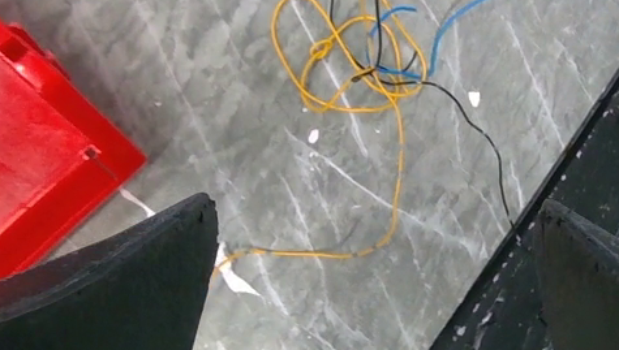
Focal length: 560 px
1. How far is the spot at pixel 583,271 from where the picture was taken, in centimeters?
10.3 centimeters
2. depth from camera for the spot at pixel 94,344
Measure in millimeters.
96 millimeters
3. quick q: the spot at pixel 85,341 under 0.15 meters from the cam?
Yes
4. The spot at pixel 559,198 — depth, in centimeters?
35.4 centimeters
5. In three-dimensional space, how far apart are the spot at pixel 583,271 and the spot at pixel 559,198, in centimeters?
27.6 centimeters
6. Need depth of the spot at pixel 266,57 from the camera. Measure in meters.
0.313 meters
